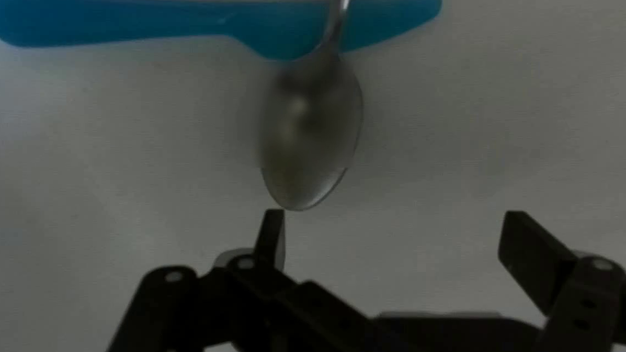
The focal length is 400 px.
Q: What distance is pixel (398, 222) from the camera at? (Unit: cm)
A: 20.4 cm
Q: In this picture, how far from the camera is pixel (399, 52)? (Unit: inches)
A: 6.7 in
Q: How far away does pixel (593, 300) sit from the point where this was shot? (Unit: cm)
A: 9.1 cm
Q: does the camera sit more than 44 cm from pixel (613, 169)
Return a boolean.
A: false
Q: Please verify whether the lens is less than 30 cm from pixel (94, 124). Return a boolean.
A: true
